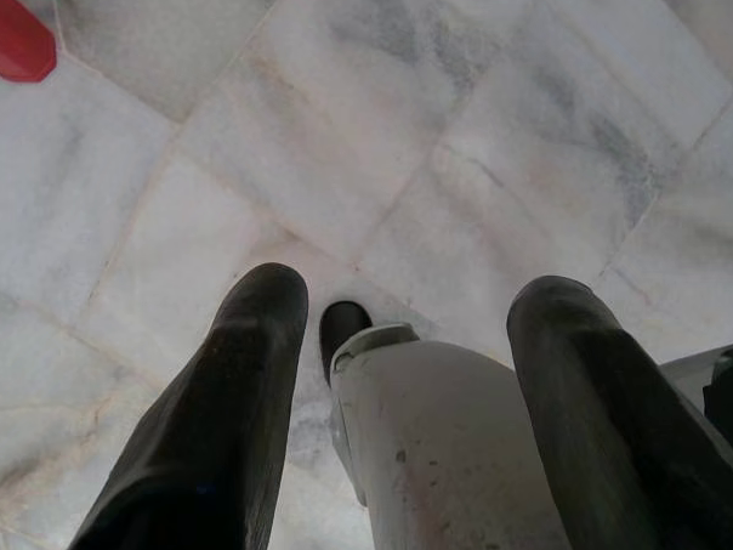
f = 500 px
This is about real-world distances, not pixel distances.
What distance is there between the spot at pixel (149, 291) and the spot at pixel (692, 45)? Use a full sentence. The 3D distance between the spot at pixel (149, 291) and the spot at pixel (692, 45) comes to 79.1 centimeters.
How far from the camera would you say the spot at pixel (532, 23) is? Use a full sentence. From the viewpoint of this photo, the spot at pixel (532, 23) is 64.4 centimeters away.
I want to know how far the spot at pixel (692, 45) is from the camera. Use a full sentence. From the lens, the spot at pixel (692, 45) is about 66.3 centimeters away.
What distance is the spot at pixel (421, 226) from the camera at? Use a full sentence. The spot at pixel (421, 226) lies at roughly 63.0 centimeters from the camera.
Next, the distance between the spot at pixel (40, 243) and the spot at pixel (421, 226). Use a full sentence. A string stretched from the spot at pixel (40, 243) to the spot at pixel (421, 226) would measure 47.1 centimeters.
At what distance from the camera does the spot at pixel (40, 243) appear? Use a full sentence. The distance from the camera to the spot at pixel (40, 243) is 60.3 centimeters.
